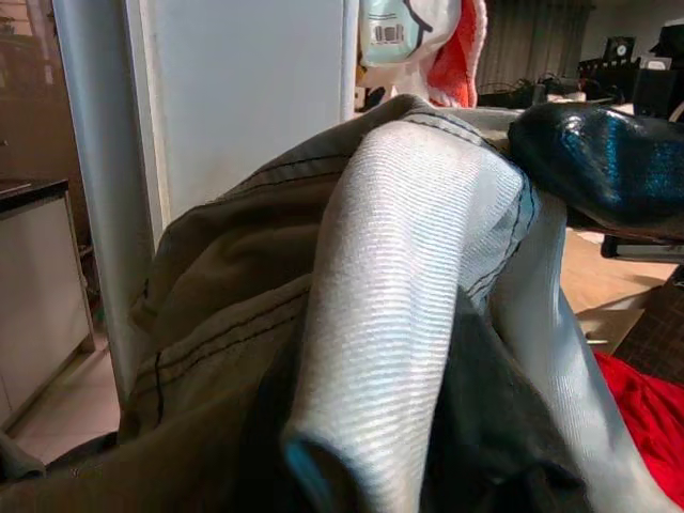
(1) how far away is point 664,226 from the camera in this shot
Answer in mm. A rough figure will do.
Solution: 104mm
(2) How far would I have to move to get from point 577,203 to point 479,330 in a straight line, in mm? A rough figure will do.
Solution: 56mm
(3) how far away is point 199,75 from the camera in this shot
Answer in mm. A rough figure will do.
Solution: 294mm
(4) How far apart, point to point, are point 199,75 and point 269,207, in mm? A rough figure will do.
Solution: 219mm
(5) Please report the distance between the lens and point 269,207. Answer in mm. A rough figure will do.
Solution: 121mm
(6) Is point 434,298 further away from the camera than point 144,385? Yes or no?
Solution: no
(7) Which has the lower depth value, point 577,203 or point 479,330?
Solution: point 479,330
